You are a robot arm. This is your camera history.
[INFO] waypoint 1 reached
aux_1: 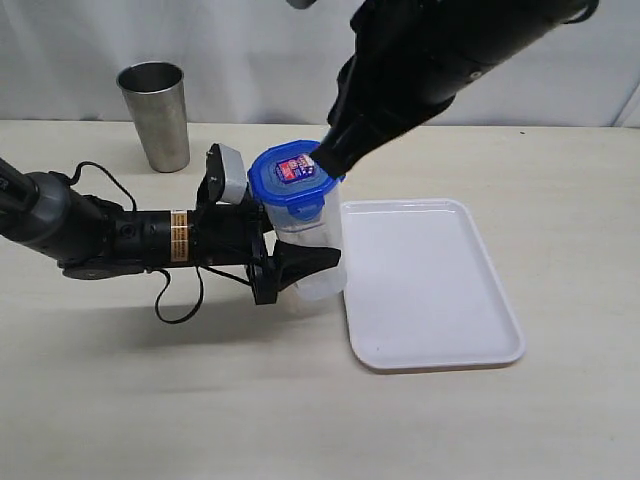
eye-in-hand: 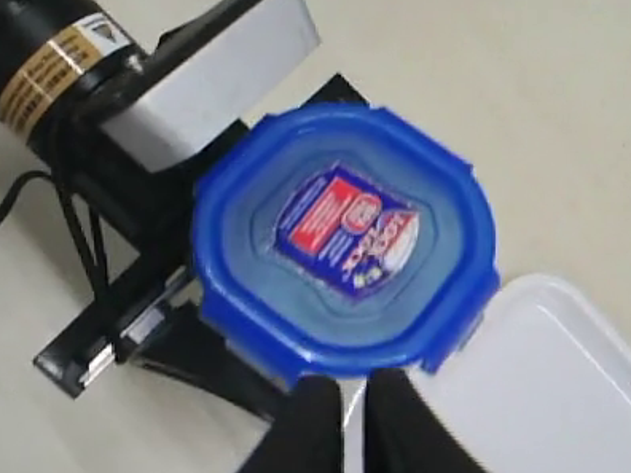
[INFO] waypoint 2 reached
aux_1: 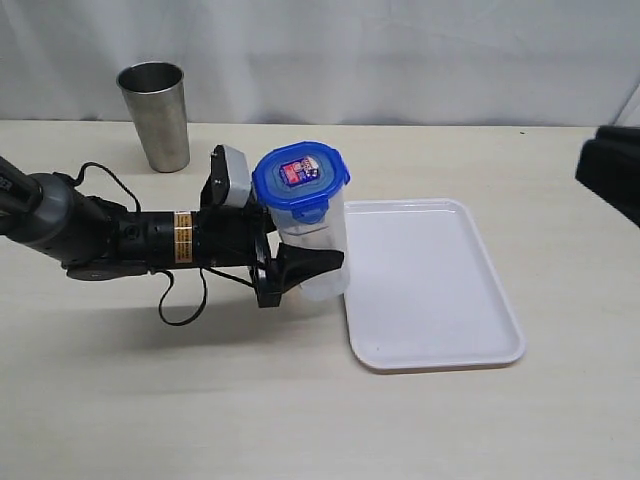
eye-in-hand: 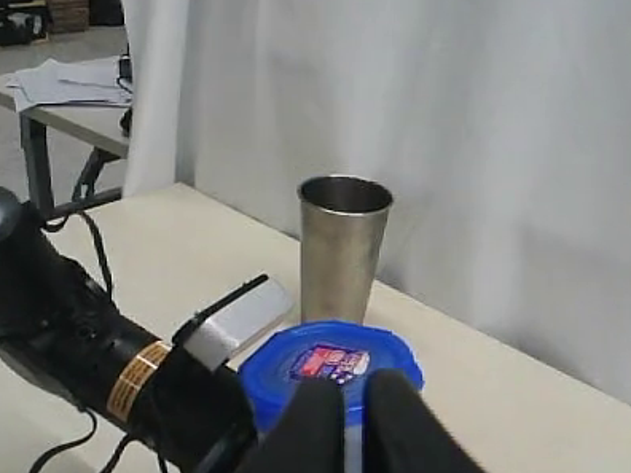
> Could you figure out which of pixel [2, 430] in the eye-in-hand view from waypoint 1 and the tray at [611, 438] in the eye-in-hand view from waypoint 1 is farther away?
tray at [611, 438] in the eye-in-hand view from waypoint 1
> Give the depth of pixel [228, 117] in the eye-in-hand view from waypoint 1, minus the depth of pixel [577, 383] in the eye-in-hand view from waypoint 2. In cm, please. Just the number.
-50.1
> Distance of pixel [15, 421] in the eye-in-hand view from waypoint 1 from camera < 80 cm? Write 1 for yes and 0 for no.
1
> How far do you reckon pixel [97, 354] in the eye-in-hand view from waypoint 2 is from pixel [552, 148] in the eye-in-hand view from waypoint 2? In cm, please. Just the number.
43.2
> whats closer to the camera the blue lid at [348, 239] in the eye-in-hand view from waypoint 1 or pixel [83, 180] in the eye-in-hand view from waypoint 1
blue lid at [348, 239] in the eye-in-hand view from waypoint 1
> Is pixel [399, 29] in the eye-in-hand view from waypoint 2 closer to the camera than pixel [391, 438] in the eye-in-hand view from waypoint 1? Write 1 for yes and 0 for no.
0
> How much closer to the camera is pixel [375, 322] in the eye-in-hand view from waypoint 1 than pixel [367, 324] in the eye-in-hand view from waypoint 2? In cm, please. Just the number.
56.9
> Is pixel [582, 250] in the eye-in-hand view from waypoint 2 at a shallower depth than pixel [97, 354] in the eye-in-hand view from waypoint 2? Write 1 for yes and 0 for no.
0
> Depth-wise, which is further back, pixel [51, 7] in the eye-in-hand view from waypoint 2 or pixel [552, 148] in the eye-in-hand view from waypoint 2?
pixel [51, 7] in the eye-in-hand view from waypoint 2
